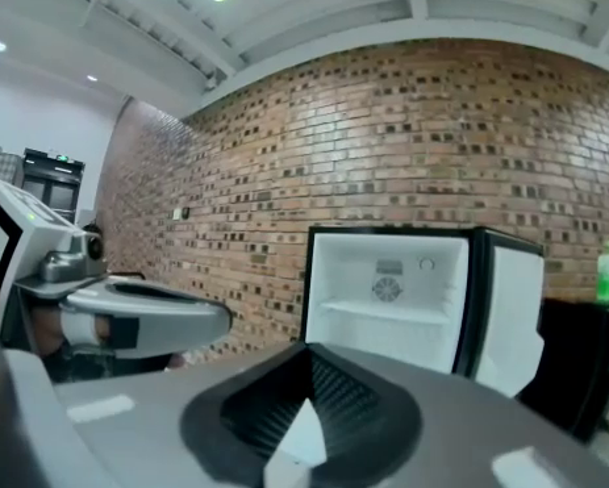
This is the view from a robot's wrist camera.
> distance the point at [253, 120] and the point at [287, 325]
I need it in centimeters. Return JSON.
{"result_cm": 134.9}
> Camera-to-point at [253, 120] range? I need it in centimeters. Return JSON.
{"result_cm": 124.7}
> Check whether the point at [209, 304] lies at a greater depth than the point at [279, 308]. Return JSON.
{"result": false}
